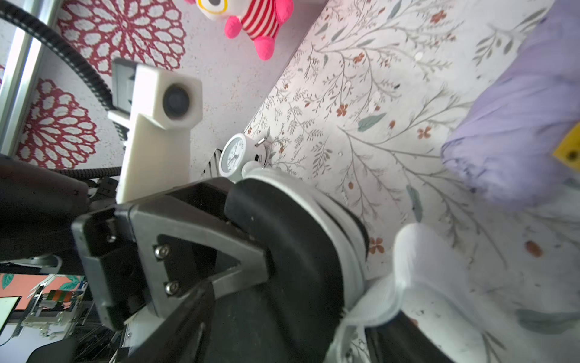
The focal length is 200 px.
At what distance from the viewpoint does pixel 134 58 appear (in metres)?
0.423

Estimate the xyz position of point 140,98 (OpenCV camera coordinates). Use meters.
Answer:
(-0.077, -0.039, 0.107)

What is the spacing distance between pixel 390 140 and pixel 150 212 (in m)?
0.208

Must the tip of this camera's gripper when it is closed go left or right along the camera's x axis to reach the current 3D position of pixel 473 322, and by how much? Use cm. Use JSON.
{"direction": "right", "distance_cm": 11.2}

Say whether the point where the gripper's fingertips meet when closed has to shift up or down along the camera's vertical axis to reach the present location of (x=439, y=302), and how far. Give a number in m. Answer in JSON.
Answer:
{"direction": "down", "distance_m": 0.028}

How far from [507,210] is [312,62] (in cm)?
33.6

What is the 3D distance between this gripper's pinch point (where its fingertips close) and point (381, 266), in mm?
111

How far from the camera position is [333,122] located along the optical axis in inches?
10.83

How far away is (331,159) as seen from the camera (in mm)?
254

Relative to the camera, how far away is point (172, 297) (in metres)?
0.109

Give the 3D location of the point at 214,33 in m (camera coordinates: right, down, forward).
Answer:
(-0.163, -0.298, 0.448)

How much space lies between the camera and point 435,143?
0.173 metres

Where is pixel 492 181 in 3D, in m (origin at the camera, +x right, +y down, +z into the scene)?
(0.114, 0.002, 0.112)

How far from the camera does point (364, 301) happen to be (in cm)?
7.5

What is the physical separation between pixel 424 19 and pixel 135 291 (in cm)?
34.5

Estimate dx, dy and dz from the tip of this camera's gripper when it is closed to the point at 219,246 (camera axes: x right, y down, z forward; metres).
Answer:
(-0.033, -0.020, 0.002)

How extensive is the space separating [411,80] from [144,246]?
0.860ft

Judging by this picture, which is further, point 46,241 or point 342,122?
point 342,122

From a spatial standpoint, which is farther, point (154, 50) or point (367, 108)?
point (154, 50)

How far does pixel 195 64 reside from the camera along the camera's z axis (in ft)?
1.533

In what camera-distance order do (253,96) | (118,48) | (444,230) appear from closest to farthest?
(444,230)
(118,48)
(253,96)

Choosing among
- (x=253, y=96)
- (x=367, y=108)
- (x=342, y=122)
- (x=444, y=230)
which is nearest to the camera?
(x=444, y=230)

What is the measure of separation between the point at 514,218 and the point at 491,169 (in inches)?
1.67

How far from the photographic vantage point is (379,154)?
0.209 meters

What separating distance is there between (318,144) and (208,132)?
0.389 meters

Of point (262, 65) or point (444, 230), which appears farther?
point (262, 65)

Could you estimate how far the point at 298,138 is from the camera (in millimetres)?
320
